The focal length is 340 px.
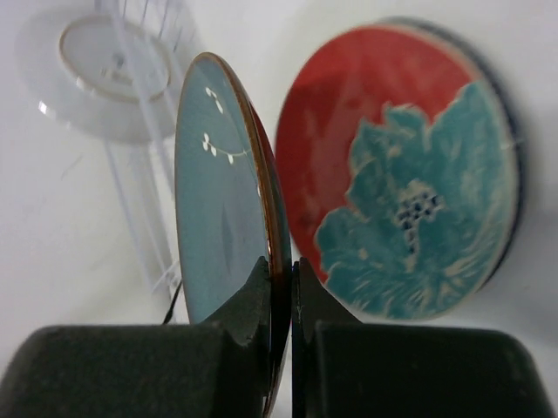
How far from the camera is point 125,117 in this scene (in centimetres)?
39.4

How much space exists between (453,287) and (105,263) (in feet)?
2.766

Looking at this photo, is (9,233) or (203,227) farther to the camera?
(9,233)

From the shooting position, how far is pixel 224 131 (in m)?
0.197

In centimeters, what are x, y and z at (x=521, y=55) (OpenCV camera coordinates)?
(12.8, -8.4, 18.2)

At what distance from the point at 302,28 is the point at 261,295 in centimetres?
29.1

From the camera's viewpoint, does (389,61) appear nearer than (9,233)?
Yes

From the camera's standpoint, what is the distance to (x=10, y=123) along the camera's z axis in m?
0.753

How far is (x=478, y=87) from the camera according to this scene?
0.172m

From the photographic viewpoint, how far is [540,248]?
7.60 inches

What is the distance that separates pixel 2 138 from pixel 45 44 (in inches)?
20.00

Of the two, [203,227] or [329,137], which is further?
[329,137]

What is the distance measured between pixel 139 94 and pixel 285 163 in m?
0.210

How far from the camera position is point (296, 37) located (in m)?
0.324

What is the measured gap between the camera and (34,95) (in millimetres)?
364

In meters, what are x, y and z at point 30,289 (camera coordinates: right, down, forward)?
(-0.578, 0.180, 0.777)

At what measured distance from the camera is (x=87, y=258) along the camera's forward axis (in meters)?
0.828

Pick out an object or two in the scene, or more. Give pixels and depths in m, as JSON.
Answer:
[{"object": "teal plate", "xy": [222, 183], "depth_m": 0.214}, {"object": "red plate", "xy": [392, 165], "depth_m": 0.241}, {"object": "white-backed plate", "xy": [100, 70], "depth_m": 0.400}, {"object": "dish rack", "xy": [135, 205], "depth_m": 0.875}]
